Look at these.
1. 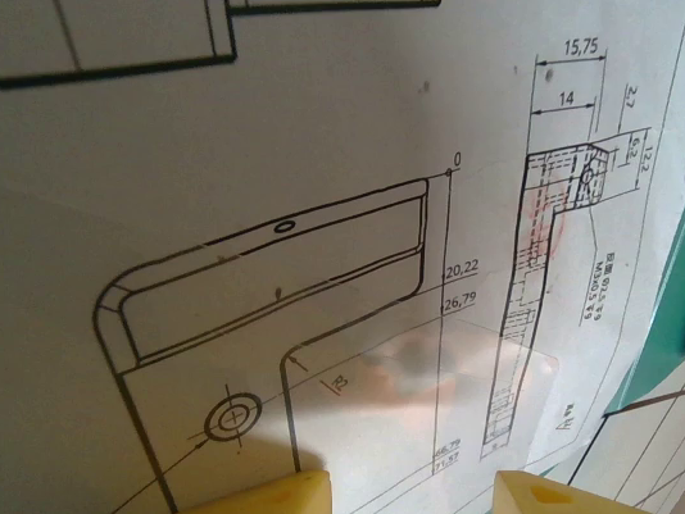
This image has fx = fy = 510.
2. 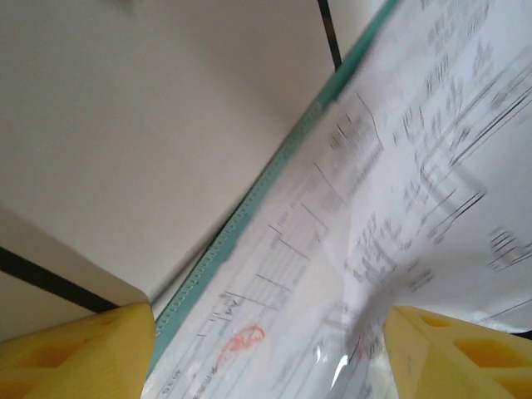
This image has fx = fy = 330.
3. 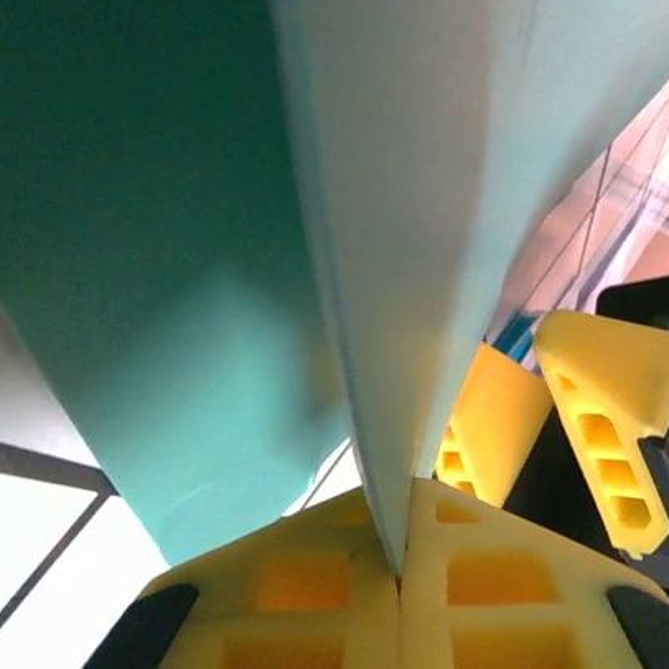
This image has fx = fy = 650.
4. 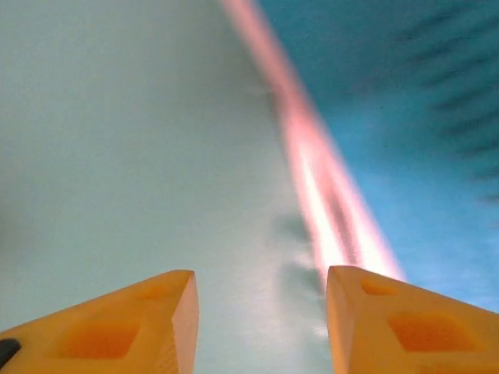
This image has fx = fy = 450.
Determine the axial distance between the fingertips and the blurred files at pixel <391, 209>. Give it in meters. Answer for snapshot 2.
0.091
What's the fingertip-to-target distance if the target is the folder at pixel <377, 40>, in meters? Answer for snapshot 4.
0.065
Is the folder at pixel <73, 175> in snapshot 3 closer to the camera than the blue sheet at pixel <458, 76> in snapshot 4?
yes
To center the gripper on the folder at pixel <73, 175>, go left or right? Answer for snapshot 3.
left
